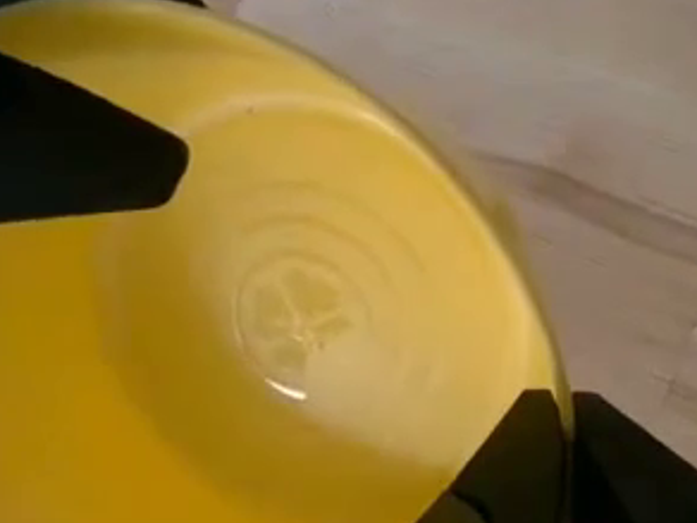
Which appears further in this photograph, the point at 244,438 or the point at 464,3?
the point at 464,3

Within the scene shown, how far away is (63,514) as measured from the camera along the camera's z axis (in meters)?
0.151

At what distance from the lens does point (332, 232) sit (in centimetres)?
14.2

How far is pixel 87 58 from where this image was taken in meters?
0.132

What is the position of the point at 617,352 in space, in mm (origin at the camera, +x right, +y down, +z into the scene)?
(77, 26, 213)

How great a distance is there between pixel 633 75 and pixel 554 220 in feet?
0.161

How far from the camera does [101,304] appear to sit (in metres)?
0.160

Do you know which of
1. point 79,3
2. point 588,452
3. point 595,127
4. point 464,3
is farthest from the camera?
point 464,3

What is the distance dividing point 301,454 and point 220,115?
64 mm

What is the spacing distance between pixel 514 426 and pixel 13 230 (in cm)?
10.6

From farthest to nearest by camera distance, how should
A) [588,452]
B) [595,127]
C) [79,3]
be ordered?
1. [595,127]
2. [79,3]
3. [588,452]

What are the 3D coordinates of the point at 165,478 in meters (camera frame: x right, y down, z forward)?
(-0.034, 0.042, 0.156)

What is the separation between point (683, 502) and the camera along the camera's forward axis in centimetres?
6.6

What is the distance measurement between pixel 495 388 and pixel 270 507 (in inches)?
2.06

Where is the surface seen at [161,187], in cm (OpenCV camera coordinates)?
(-2.6, -1.1, 12.1)

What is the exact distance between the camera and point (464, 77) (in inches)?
10.14

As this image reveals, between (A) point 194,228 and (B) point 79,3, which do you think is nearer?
(B) point 79,3

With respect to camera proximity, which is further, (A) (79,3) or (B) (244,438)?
(B) (244,438)

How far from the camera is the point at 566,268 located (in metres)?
0.226

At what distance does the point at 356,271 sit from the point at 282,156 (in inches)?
0.93

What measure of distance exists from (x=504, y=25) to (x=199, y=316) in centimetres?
15.1

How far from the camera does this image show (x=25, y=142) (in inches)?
4.19

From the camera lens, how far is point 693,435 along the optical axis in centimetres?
19.6
